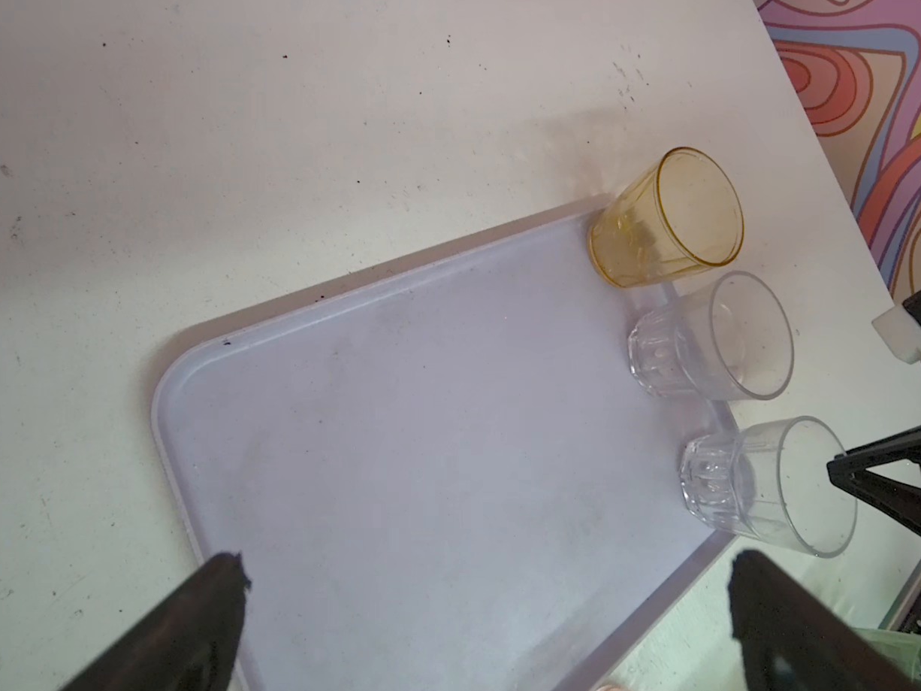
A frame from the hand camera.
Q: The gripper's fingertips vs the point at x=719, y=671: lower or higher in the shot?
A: higher
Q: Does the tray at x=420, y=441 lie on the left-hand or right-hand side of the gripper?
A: left
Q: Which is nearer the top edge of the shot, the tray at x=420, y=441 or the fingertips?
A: the tray at x=420, y=441
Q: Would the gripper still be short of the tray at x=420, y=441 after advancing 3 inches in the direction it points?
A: yes
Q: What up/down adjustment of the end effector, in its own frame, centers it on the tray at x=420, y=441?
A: down 5.0 inches
